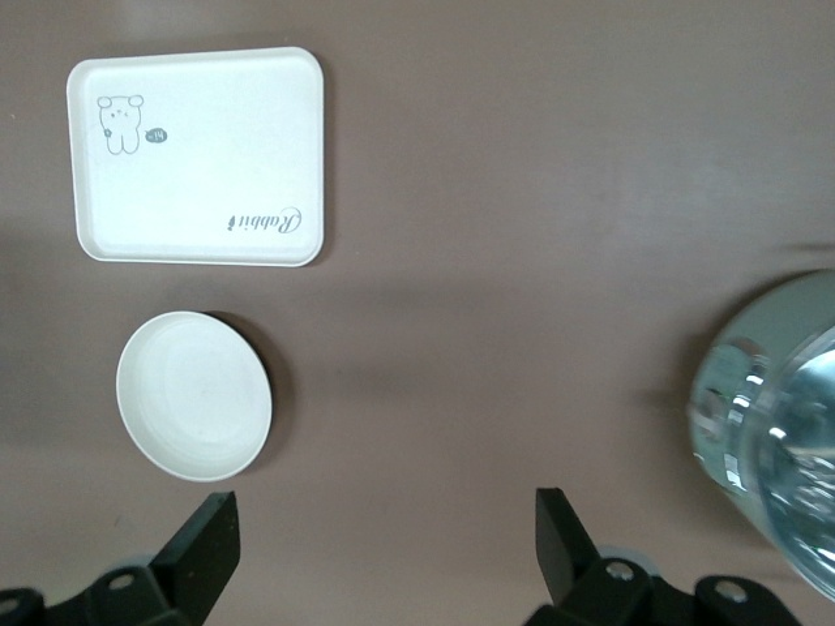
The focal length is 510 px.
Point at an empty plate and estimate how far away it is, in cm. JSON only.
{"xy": [193, 395], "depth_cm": 59.1}
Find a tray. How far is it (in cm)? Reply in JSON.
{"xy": [200, 155], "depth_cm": 53.9}
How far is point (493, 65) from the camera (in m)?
0.469
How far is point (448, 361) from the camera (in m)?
0.521
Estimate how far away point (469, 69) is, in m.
0.474
